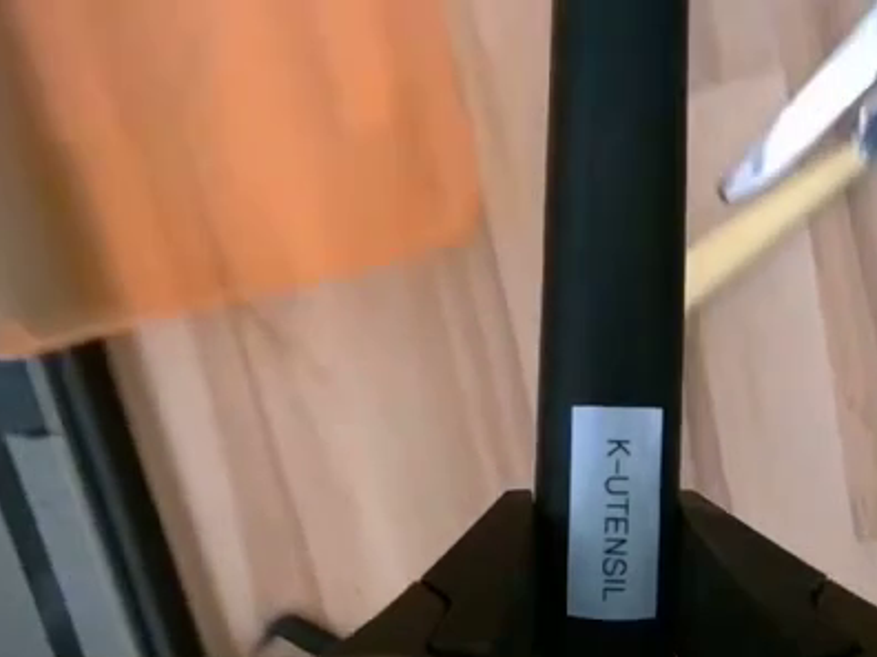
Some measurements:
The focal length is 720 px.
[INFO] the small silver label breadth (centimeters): 1.2
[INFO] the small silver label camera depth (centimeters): 9.5
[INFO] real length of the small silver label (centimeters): 2.8
